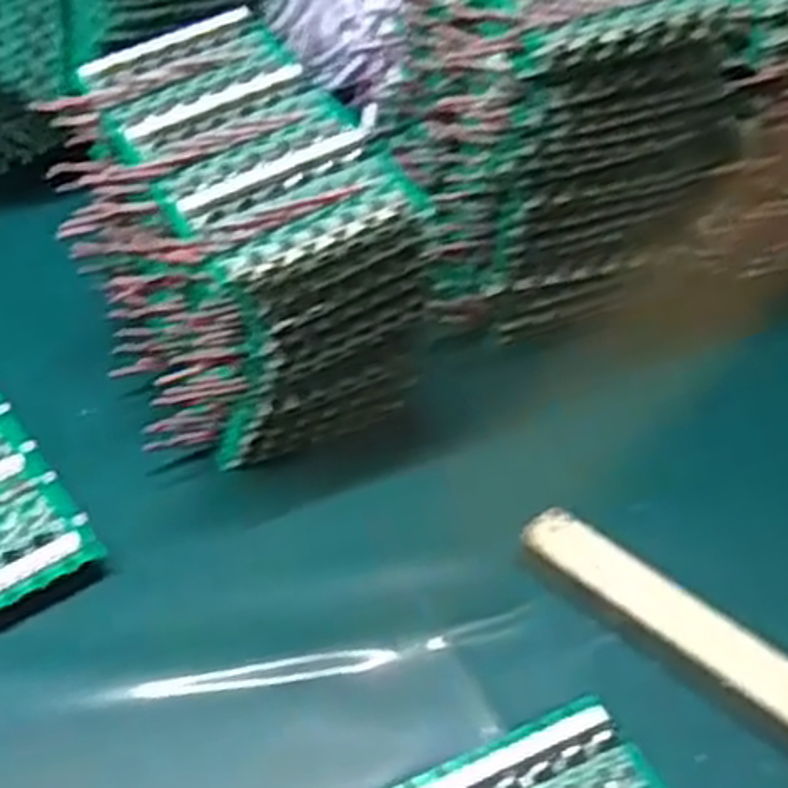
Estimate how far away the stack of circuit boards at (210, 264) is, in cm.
60.3
